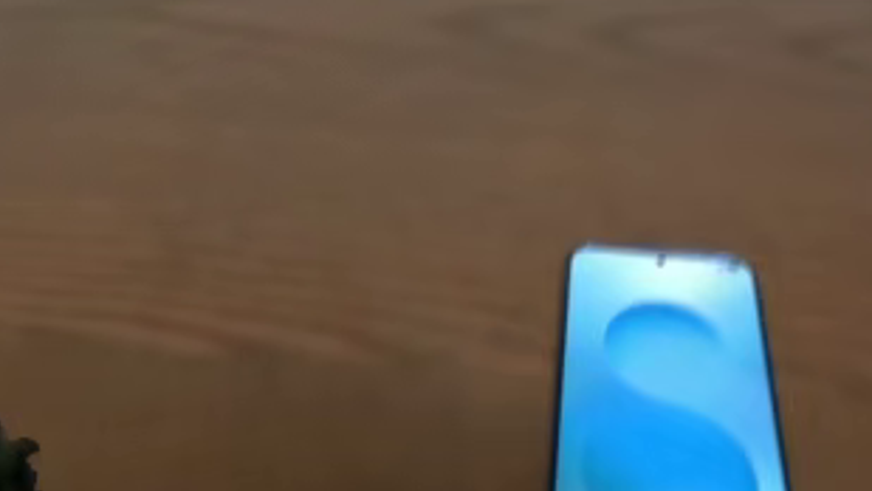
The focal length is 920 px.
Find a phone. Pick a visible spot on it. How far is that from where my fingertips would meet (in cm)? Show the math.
Where the fingertips would meet: at (472, 478), depth ≈ 9.5 cm
Phone: at (673, 450), depth ≈ 29.7 cm
Forward = object depth - fingertip depth = 29.7 - 9.5 = 20.2 cm
Right of the fingertips ≈ 6.3 cm
Down from the fingertips ≈ 6.2 cm
Straight-line distance = sqrt(forward^2 + right^2 + down^2) = sqrt(20.2^2 + 6.3^2 + 6.2^2) = 22.0 cm
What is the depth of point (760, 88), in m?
0.486
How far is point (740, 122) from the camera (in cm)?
46.1
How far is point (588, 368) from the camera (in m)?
0.323
